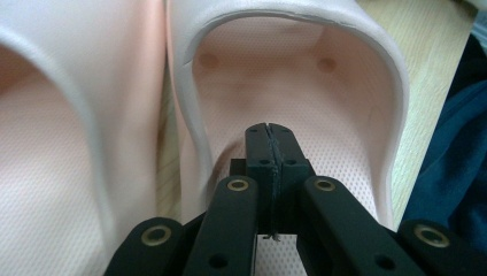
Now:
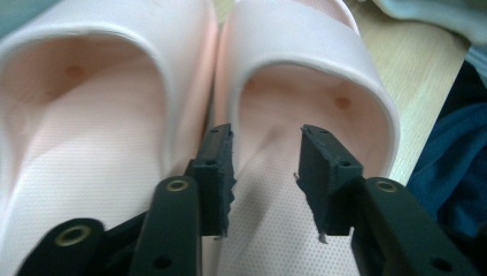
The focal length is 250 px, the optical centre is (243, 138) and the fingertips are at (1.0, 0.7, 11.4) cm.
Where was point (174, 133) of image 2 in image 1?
[105, 159]
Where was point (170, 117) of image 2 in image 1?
[90, 140]
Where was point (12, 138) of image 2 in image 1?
out of view
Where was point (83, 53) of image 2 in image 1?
out of view
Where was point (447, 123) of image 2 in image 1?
[453, 107]
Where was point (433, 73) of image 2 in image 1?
[435, 50]
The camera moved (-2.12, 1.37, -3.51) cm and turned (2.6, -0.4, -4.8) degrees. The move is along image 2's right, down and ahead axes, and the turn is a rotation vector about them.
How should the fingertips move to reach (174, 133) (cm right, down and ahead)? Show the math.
In image 1: (105, 159)
Lens distortion: small
Corrected for the turn = (105, 159) rotated by (-2.6, 0.4, 4.8) degrees = (105, 159)
Parallax in x = 105 - 174 = -69 px
Pixels from centre = 105 - 243 = -138 px
Depth = (focal length × move right - pixels from centre × move ahead) / parallax = (250 × (-2.12) - (-138) × (-3.51)) / (-69) = (-530 - 484.38) / (-69) = -1014.38 / (-69) = 14.7 cm
Right of the camera = (x - centre x) × depth / focal length = (174 - 243) × 14.7 / 250 = -4.1 cm
Down from the camera = (y - centre y) × depth / focal length = (133 - 138) × 14.7 / 250 = -0.3 cm
Offset = (right, down, depth) - fingertips = (-4.1, -0.3, 14.7) - (1.0, 0.7, 11.4) = (-5.1, -1.0, 3.3) cm
Would the fingertips close on that exact spot? no
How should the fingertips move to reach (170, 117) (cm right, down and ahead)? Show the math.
In image 1: (90, 140)
Lens distortion: small
Corrected for the turn = (90, 140) rotated by (-2.6, 0.4, 4.8) degrees = (92, 139)
Parallax in x = 92 - 170 = -78 px
Pixels from centre = 92 - 243 = -151 px
Depth = (focal length × move right - pixels from centre × move ahead) / parallax = (250 × (-2.12) - (-151) × (-3.51)) / (-78) = (-530 - 530.01) / (-78) = -1060.01 / (-78) = 13.6 cm
Right of the camera = (x - centre x) × depth / focal length = (170 - 243) × 13.6 / 250 = -4.0 cm
Down from the camera = (y - centre y) × depth / focal length = (117 - 138) × 13.6 / 250 = -1.1 cm
Offset = (right, down, depth) - fingertips = (-4.0, -1.1, 13.6) - (1.0, 0.7, 11.4) = (-5.0, -1.8, 2.2) cm
Would the fingertips close on that exact spot? no
